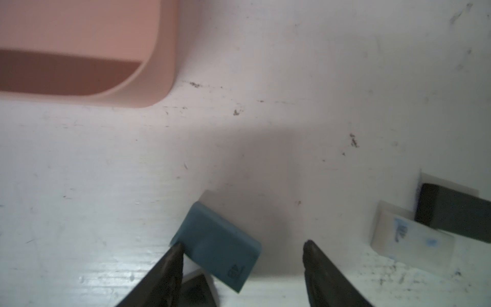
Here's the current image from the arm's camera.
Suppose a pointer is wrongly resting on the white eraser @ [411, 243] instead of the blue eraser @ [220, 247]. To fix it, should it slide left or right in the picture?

left

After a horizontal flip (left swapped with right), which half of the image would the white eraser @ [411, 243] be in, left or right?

left

